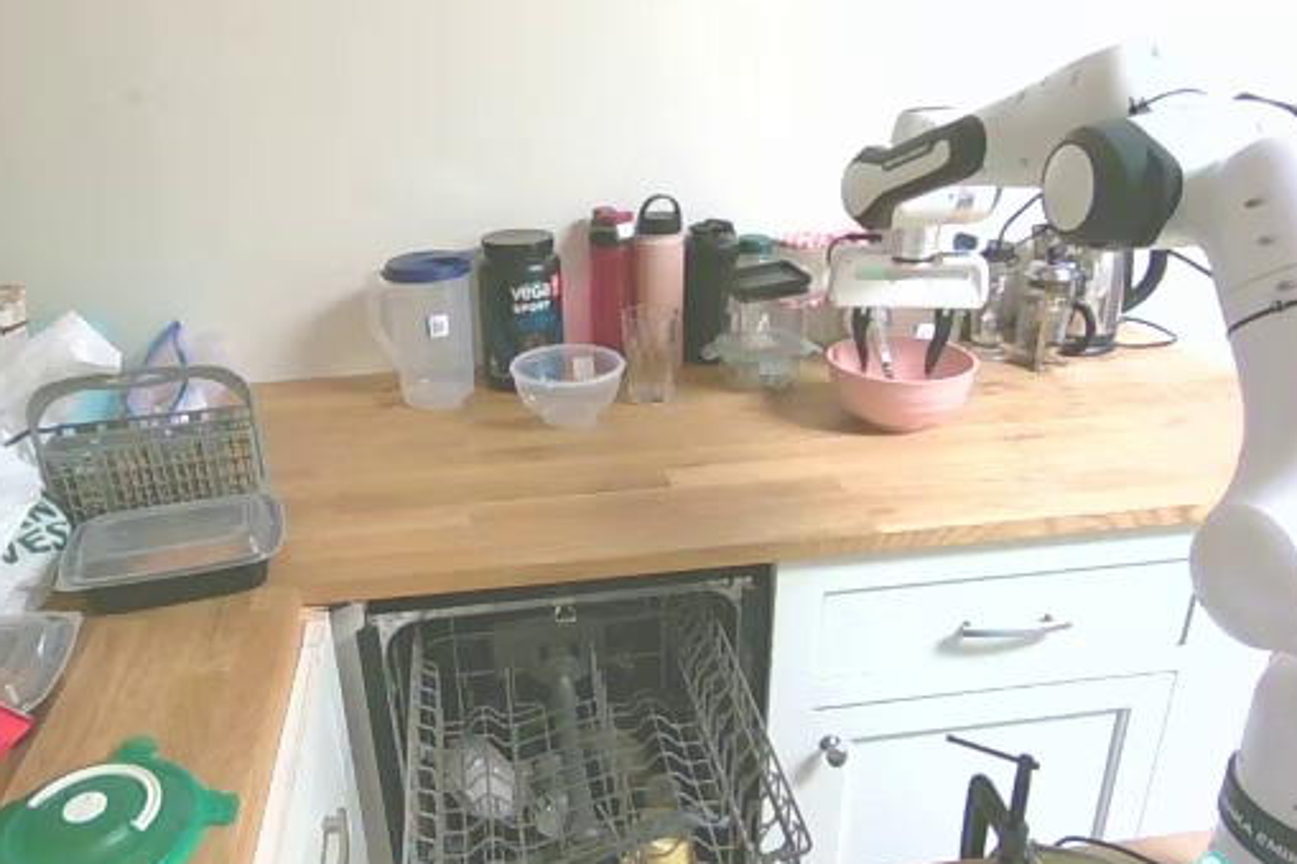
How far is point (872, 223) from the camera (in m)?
1.160
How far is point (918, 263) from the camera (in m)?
1.284
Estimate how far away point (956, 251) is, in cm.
126.7
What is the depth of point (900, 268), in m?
1.306
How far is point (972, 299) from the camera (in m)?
1.304
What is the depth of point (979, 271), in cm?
128.4
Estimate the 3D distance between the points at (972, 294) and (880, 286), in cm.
11.5
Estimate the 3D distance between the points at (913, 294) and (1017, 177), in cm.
34.8
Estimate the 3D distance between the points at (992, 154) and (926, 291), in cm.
35.4
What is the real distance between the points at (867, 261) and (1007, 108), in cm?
35.3
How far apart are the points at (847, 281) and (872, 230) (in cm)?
15.4
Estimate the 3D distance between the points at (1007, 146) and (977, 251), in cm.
32.6
